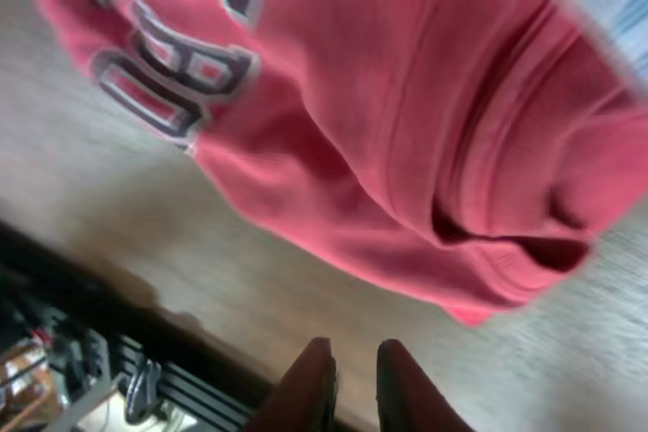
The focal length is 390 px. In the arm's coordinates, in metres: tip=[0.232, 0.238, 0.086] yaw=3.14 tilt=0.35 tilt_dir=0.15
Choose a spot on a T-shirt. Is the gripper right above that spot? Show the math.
T-shirt: at (484, 179)
Going straight down, the gripper lands at: (409, 239)
Gap right in the picture ~ 0.022 m
Gap up in the picture ~ 0.032 m
Picture right, in the arm's axes = (cos(yaw), sin(yaw)) = (cos(3.14), sin(3.14)) = (-1.000, 0.002)
Picture up, in the arm's axes = (-sin(yaw), cos(yaw)) = (-0.002, -1.000)
Move = gap right * picture right + gap up * picture up = 0.022 * (-1.000, 0.002) + 0.032 * (-0.002, -1.000) = (-0.022, -0.032) m
Goal = tip + move = (0.232, 0.238) + (-0.022, -0.032) = (0.210, 0.206) m
Length of the move = sqrt((-0.022)**2 + (-0.032)**2) = 0.039 m
Lined up (within 0.02 m)? 0.039 >= 0.02, so no
